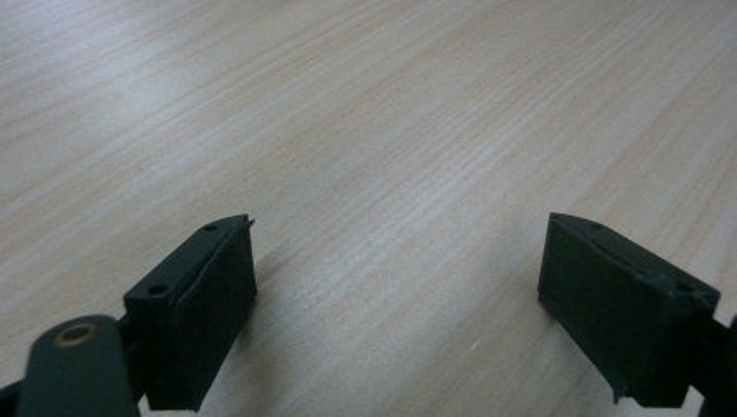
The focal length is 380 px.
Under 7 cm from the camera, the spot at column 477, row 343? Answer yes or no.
No.
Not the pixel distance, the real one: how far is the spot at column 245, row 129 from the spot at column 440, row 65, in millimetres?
80 mm.
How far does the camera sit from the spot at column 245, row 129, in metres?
0.134 m.
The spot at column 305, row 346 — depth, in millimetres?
99 mm.
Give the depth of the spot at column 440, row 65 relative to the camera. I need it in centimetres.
15.2 cm.
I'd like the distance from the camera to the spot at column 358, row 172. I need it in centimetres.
12.6 cm.
